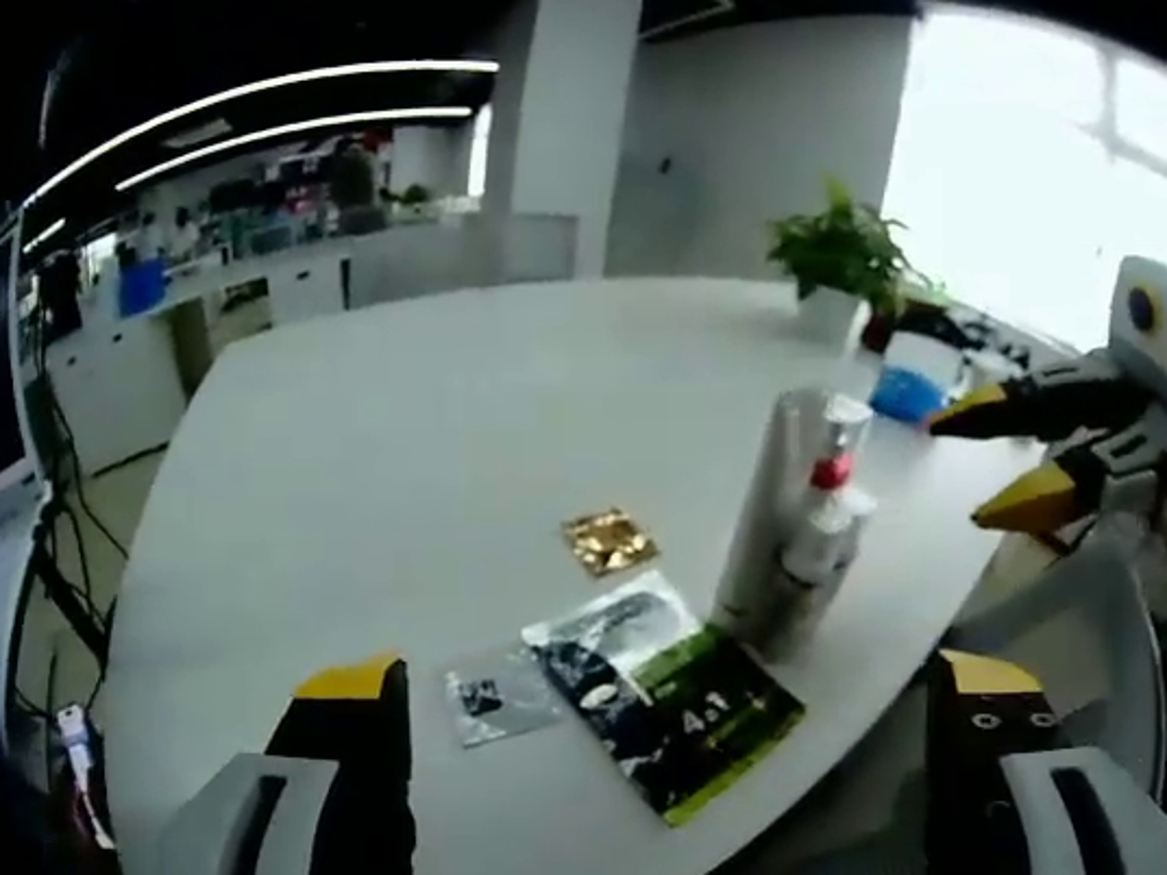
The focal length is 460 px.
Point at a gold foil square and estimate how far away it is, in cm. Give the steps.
Location: (604, 540)
Endpoints: (574, 552), (640, 530)
Apparent size = sqrt((640 - 574)^2 + (552 - 530)^2) = 70 px
Physical size ≈ 6.0 cm
Depth = focal length * physical size / apparent size = 460 * 6.0 / 70 = 39.4 cm
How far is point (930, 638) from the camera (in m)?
0.31
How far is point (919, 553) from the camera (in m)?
0.40
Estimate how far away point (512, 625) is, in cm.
29.4
